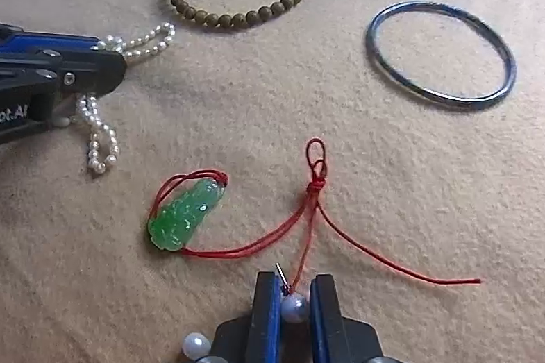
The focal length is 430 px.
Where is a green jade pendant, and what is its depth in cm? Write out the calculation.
Pixel: (177, 221)
Edges: (154, 245), (217, 182)
Size in the image = √((217 − 154)² + (245 − 182)²) = 89 px
Actual size ≈ 3.1 cm
Distance = focal length × actual size ÷ size in the image = 430 × 3.1 ÷ 89 = 15.0 cm
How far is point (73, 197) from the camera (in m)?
0.15
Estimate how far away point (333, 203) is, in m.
0.14
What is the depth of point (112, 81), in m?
0.17
